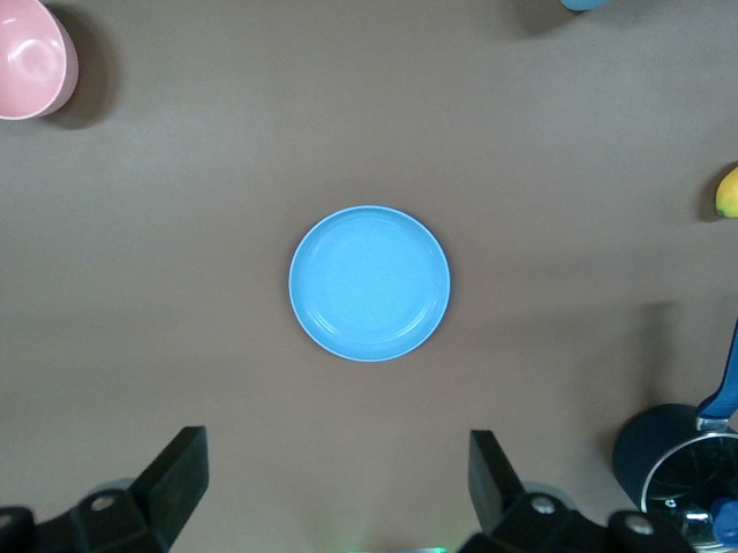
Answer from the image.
where's the blue plate at (370, 283) from the tool tip, lateral vertical and depth

0.5 inches right, 0.2 inches up, 16.1 inches forward.

